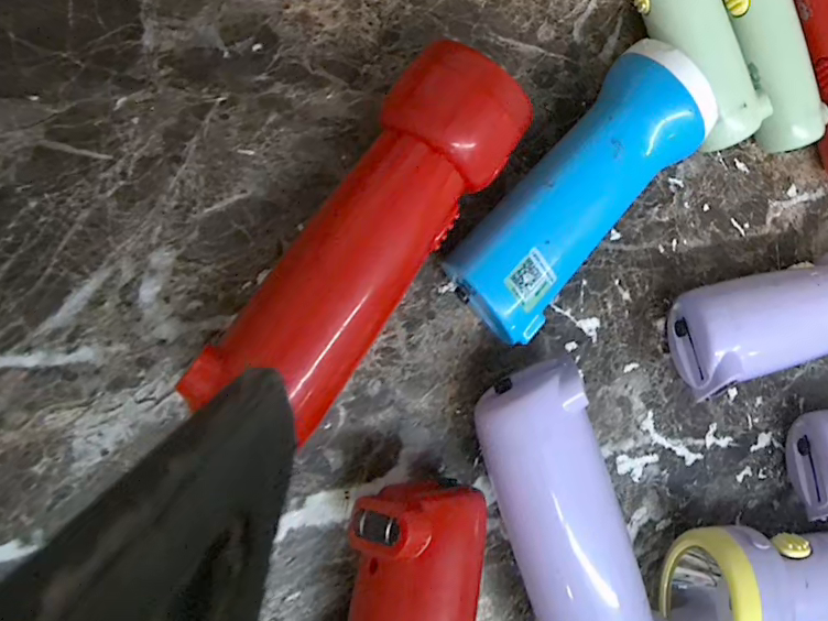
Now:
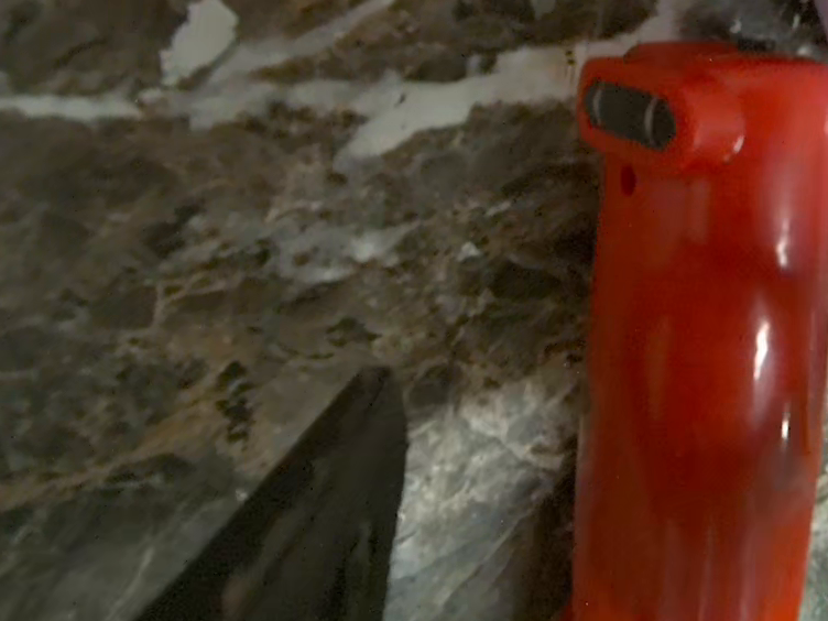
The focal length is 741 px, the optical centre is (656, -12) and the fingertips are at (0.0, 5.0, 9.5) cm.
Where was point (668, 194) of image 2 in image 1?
[393, 575]
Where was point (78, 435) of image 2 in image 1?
out of view
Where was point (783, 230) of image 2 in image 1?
[447, 592]
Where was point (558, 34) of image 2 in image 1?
[342, 481]
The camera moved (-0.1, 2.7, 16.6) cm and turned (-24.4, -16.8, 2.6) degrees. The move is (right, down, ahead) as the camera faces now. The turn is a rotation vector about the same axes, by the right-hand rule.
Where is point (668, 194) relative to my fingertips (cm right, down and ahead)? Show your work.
Match in image 1: (393, 575)
Lens distortion: small, but non-square pixels can throw off triangulation
Estimated depth ≈ 10.1 cm
Right of the camera ≈ 0.2 cm
Down from the camera ≈ 2.6 cm
From the fingertips = (right, down, depth) − fingertips = (0.2, 2.6, 10.1) − (0.0, 5.0, 9.5) = (0.2, -2.4, 0.6) cm
Would closing now pinch that exact spot? no
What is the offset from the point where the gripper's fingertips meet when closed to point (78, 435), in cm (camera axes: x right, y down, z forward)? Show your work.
Match in image 1: out of view, so can't triangulate
Estimated depth ≈ 10.4 cm
Right of the camera ≈ -8.1 cm
Down from the camera ≈ 5.9 cm
From the fingertips = (right, down, depth) − fingertips = (-8.1, 5.9, 10.4) − (0.0, 5.0, 9.5) = (-8.1, 0.9, 0.9) cm
Would closing now pinch that exact spot? no
